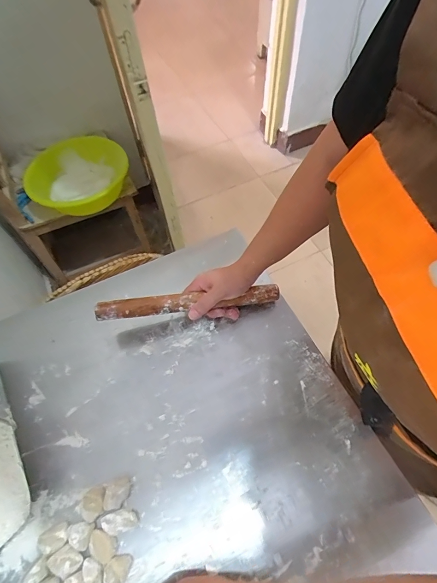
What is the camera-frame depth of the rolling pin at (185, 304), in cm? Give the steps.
Edges: (94, 311), (279, 293)
Physical size across the line of sight ≈ 29.3 cm
Size in pixels = √((279 − 94)² + (311 − 293)²) = 186 px
Focal length ≈ 320 px
Depth = focal length × physical size ÷ size in pixels = 320 × 29.3 ÷ 186 = 50.4 cm
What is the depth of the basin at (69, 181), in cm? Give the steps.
Edges: (23, 176), (126, 175)
Physical size across the line of sight ≈ 37.3 cm
Size in pixels = √((126 − 23)² + (176 − 175)²) = 103 px
Depth = focal length × physical size ÷ size in pixels = 320 × 37.3 ÷ 103 = 115.9 cm
